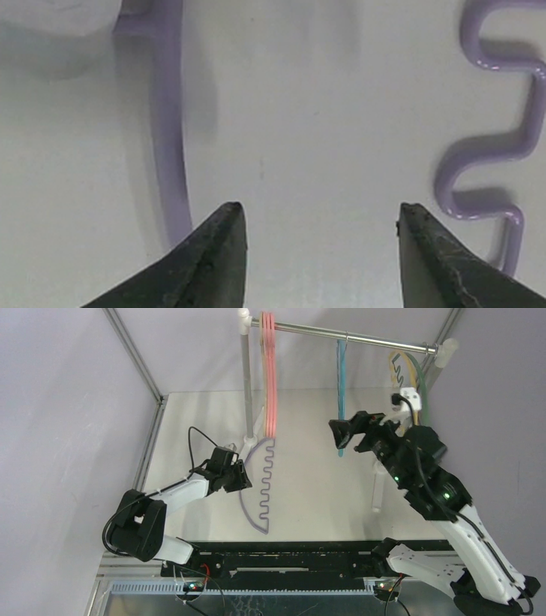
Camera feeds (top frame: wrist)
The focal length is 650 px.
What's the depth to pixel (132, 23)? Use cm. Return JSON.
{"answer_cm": 14.7}
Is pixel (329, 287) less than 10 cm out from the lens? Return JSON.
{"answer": false}
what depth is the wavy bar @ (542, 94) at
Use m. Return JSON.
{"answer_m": 0.193}
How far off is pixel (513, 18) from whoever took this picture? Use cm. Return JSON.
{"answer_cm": 17.9}
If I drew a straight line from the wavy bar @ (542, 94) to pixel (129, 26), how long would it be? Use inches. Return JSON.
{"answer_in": 4.9}
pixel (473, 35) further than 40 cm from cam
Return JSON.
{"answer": false}
